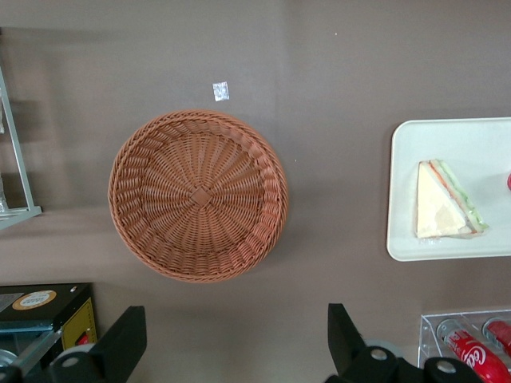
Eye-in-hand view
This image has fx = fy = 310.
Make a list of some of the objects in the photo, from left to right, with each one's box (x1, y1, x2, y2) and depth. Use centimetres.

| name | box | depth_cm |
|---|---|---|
| gray metal rack | [0, 66, 42, 230] | 50.6 |
| black yellow box | [0, 283, 97, 370] | 49.2 |
| round wicker basket | [109, 109, 288, 282] | 54.7 |
| small white sticker | [212, 81, 229, 101] | 52.9 |
| white tray | [386, 117, 511, 261] | 56.4 |
| wrapped sandwich | [416, 160, 489, 239] | 52.1 |
| clear plastic bin | [418, 310, 511, 370] | 63.3 |
| red coca-cola bottle | [437, 319, 511, 383] | 55.7 |

